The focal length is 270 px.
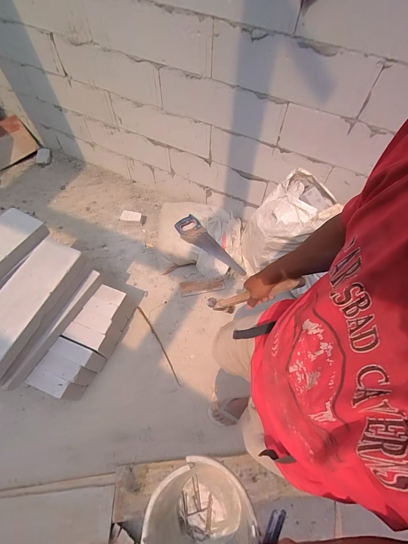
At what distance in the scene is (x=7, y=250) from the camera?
114.5 cm

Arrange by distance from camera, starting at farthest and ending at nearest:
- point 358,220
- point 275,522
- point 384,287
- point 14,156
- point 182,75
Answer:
point 14,156
point 182,75
point 275,522
point 358,220
point 384,287

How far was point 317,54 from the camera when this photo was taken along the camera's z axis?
96.7cm

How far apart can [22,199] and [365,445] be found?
6.951 feet

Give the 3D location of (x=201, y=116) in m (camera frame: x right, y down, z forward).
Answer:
(-0.012, -0.731, 1.287)

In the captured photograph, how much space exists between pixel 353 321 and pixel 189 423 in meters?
1.167

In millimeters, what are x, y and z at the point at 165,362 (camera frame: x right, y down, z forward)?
(-194, 451, 1370)

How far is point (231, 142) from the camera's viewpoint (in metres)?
1.350

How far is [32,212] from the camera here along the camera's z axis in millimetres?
1762

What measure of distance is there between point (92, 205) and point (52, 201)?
9.92 inches

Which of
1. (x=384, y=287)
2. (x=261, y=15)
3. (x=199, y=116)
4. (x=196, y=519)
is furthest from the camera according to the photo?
(x=199, y=116)

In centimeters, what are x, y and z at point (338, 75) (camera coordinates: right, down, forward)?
(48.2, -70.5, 98.2)

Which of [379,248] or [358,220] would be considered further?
[358,220]

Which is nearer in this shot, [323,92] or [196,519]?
[196,519]

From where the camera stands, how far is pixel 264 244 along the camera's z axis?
1.258 metres

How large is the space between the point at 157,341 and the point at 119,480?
58.5cm

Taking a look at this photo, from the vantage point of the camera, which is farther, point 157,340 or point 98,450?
point 157,340

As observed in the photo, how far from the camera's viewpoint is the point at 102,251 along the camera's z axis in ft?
5.467

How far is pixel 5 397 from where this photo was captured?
49.78 inches

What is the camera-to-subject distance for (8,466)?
115.6 centimetres

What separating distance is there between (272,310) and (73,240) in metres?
1.433

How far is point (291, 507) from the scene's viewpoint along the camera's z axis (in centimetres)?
113.4

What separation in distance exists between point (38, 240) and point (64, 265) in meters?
0.162
